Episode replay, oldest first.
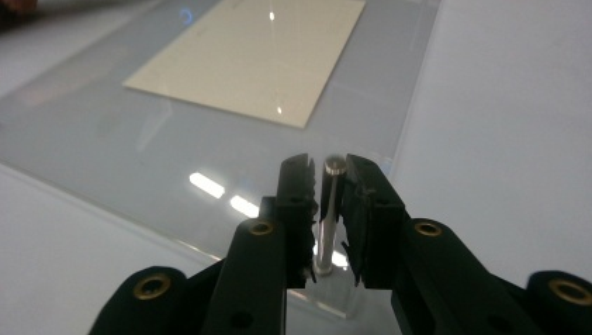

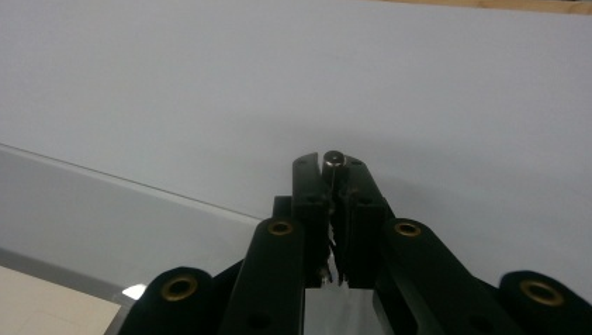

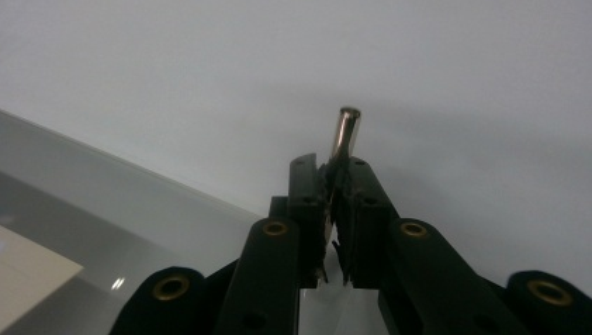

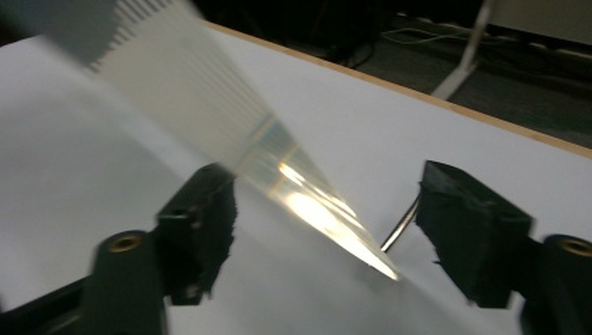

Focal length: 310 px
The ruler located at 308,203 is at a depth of 22.8 cm.
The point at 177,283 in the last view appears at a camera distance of 6.7 cm.
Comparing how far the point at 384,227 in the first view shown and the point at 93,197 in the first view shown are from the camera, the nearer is the point at 384,227 in the first view shown.
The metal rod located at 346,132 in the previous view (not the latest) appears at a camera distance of 9.0 cm.
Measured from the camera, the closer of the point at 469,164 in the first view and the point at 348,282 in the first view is the point at 348,282 in the first view.
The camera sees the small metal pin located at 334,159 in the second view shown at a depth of 9.6 cm.
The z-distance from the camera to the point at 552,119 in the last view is 127.8 cm.
